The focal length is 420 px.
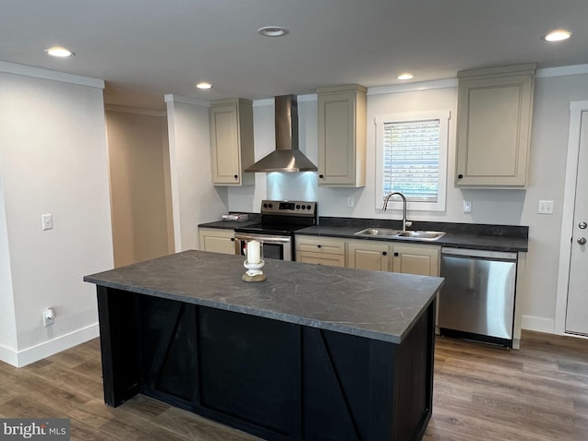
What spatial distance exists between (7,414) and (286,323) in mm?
1920

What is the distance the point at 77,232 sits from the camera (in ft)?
11.8

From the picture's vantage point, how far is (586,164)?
3.47 meters

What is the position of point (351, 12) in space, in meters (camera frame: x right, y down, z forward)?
(0.30, -1.08, 2.15)

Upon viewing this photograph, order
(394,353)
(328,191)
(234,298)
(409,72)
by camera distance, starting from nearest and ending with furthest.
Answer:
1. (394,353)
2. (234,298)
3. (409,72)
4. (328,191)

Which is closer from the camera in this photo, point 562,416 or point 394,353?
point 394,353

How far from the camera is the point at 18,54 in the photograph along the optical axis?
286 cm

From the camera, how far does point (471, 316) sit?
348cm

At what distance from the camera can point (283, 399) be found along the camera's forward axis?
86.8 inches

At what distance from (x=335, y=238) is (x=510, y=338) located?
5.55 feet

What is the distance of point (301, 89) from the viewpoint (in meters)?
4.27

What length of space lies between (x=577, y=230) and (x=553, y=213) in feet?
0.75

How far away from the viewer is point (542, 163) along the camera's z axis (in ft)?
11.8

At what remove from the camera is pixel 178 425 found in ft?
8.07

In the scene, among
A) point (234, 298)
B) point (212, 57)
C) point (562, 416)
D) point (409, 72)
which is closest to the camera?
point (234, 298)

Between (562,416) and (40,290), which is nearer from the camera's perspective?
(562,416)

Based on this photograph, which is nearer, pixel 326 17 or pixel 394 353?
pixel 394 353

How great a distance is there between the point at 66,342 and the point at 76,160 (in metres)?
1.57

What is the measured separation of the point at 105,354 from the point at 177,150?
253 cm

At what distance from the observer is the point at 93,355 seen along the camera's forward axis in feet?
11.2

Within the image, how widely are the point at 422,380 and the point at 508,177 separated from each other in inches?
79.4

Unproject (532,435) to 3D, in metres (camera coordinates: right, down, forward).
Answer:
(1.32, 1.19, 2.30)

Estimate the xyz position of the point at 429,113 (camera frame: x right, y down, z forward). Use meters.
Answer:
(1.31, -1.03, 4.01)
